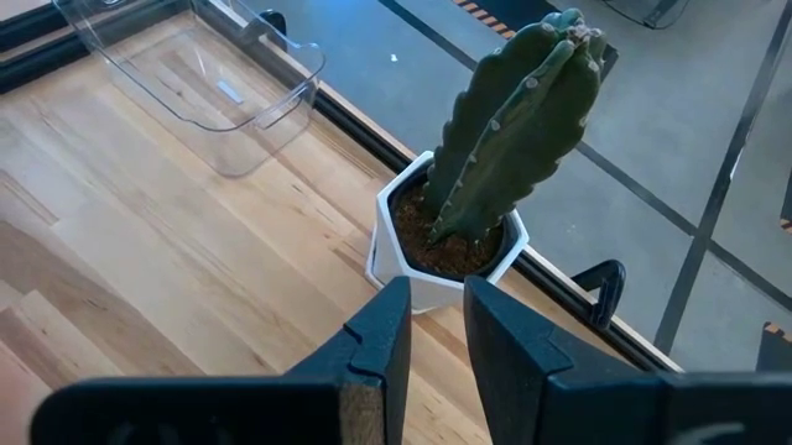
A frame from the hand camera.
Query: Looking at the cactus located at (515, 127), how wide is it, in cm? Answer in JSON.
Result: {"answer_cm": 6.7}
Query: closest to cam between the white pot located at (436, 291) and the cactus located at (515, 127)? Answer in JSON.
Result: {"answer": "cactus"}
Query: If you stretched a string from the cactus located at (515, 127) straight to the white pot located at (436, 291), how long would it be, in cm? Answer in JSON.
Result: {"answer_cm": 18.4}
